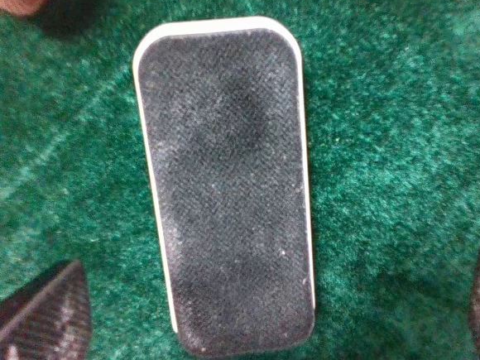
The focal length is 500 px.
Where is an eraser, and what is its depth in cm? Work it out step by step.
Position in the image: (224, 170)
Edge pixels: (152, 193), (308, 181)
Apparent size = √((308 - 152)² + (193 - 181)²) = 156 px
Physical size ≈ 5.5 cm
Depth = focal length · physical size / apparent size = 500 · 5.5 / 156 = 17.6 cm
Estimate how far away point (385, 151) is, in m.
0.212
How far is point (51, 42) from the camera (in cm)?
18.7
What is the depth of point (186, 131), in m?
0.168
